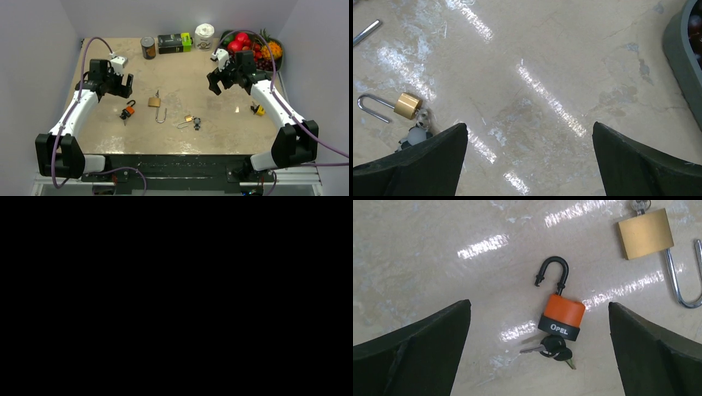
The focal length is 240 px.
my fingertips and the large brass padlock at (x=646, y=232), less than 70 millimeters apart? Reply YES or NO.
NO
